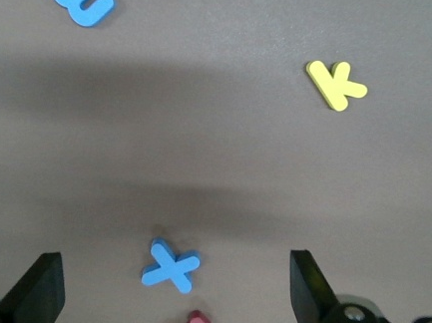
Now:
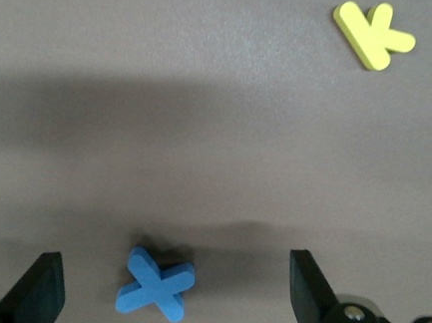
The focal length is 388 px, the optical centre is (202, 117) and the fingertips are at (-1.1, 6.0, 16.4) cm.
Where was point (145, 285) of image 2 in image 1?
[163, 266]
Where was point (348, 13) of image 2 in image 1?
[316, 69]
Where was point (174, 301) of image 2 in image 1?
[184, 278]
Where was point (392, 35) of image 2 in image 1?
[349, 85]
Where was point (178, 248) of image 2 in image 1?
[187, 239]
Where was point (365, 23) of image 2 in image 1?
[329, 76]
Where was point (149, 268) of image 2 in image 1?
[166, 253]
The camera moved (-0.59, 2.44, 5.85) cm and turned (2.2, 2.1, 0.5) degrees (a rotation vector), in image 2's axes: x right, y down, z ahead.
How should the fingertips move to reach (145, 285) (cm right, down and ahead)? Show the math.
Match in image 1: (163, 266)
Lens distortion: small
With the camera's turn undone = (163, 266) rotated by (-2.2, -2.1, -0.5) degrees = (149, 284)
Parallax in x = 149 - 145 = 4 px, too small to triangulate
Depth by eye ~ 17.1 cm
Right of the camera = (x - centre x) * depth / focal length = (145 - 202) * 17.1 / 388 = -2.5 cm
Down from the camera = (y - centre y) * depth / focal length = (285 - 117) * 17.1 / 388 = 7.4 cm
From the fingertips = (right, down, depth) - fingertips = (-2.5, 7.4, 17.1) - (-1.1, 6.0, 16.4) = (-1.4, 1.4, 0.7) cm
Between the fingers? maybe
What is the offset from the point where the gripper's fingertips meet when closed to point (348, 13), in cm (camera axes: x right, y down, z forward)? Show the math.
Match in image 1: (316, 69)
Lens distortion: small
With the camera's turn undone = (316, 69) rotated by (-2.2, -2.1, -0.5) degrees = (300, 84)
Parallax in y = 84 - 13 = 71 px
Pixels from centre = 84 - 117 = -33 px
Depth = (focal length * move down - pixels from centre * move ahead) / parallax = (388 * 2.44 - (-33) * 5.85) / 71 = (946.72 - (-193.05)) / 71 = 1139.77 / 71 = 16.1 cm
Right of the camera = (x - centre x) * depth / focal length = (348 - 202) * 16.1 / 388 = 6.1 cm
Down from the camera = (y - centre y) * depth / focal length = (13 - 117) * 16.1 / 388 = -4.3 cm
From the fingertips = (right, down, depth) - fingertips = (6.1, -4.3, 16.1) - (-1.1, 6.0, 16.4) = (7.2, -10.3, -0.3) cm
Between the fingers? no
